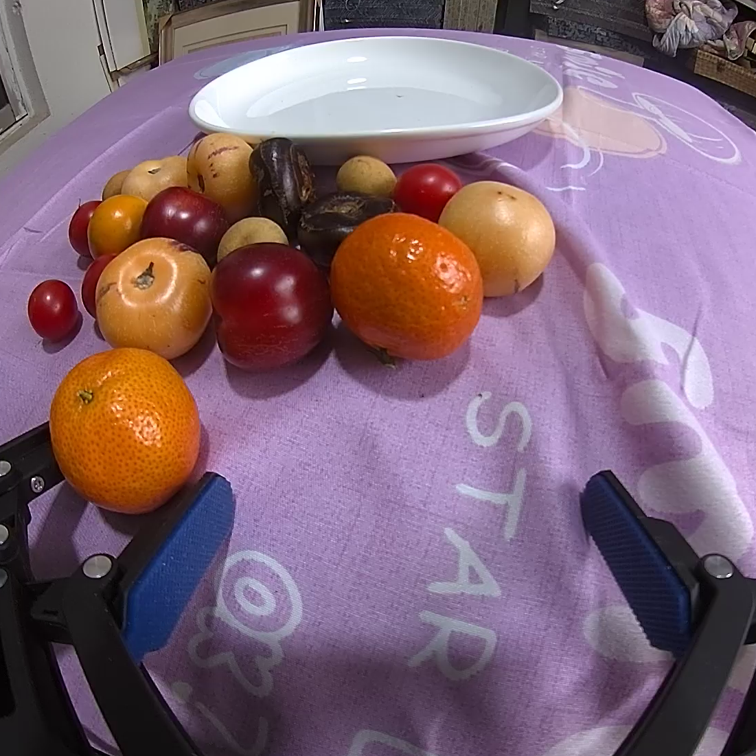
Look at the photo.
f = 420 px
the tangerine at pixel (404, 278) how wide
Use mm. Roughly is fine. Answer in a sentence.
The width of the tangerine at pixel (404, 278) is 45 mm.
Looking at this photo, what's the depth of the cloth at pixel (407, 622)? Use mm. Roughly is fine. Answer in a sentence.
The z-distance from the camera to the cloth at pixel (407, 622) is 94 mm.
The tangerine at pixel (404, 278) or the pale yellow round fruit at pixel (502, 222), farther from camera? Answer in a sentence.
Given the tangerine at pixel (404, 278) and the pale yellow round fruit at pixel (502, 222), the farther one from the lens is the pale yellow round fruit.
